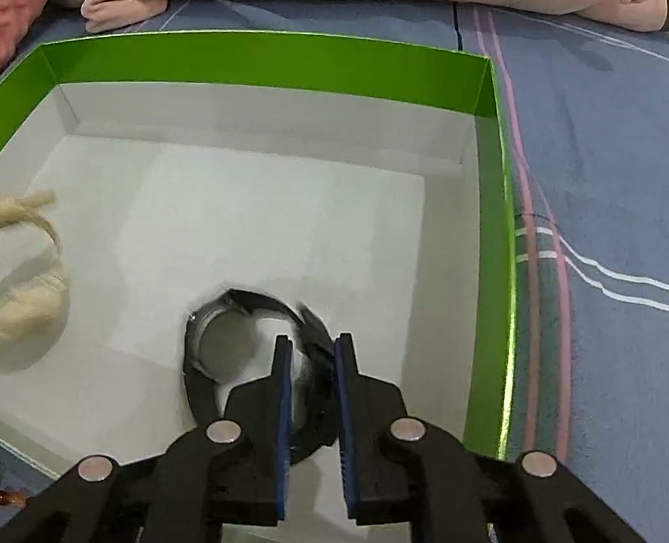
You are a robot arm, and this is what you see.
- distance from camera to the green-rimmed box seen at (254, 68): 19.9 cm
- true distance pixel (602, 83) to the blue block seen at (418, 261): no blue block in view
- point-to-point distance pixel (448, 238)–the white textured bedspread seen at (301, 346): no white textured bedspread visible
